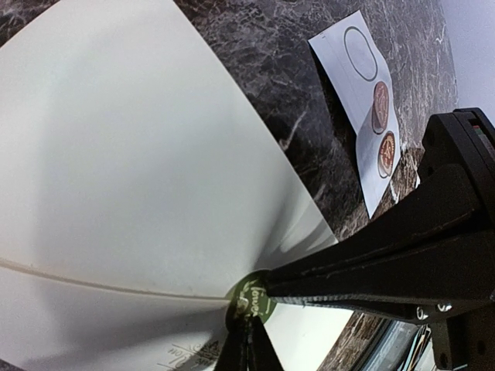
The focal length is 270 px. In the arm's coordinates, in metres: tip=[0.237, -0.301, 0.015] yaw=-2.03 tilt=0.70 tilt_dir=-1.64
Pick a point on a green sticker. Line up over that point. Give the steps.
Green sticker: pixel (250, 301)
Going straight down, the gripper lands at: (240, 321)
Error right in the image ≈ 0.003 m
Error up in the image ≈ 0.009 m
Image right, in the arm's axes = (cos(yaw), sin(yaw)) = (cos(-2.03), sin(-2.03)) = (-0.443, -0.896)
Image up, in the arm's axes = (-sin(yaw), cos(yaw)) = (0.896, -0.443)
Move = error right · image right + error up · image up = 0.003 · (-0.443, -0.896) + 0.009 · (0.896, -0.443) = (0.007, -0.007) m
New position = tip + move = (0.237, -0.301) + (0.007, -0.007) = (0.244, -0.308) m
Length of the move = √(0.007² + (-0.007)²) = 0.010 m
Lined up before the move (within 0.02 m)? 0.010 < 0.02, so yes
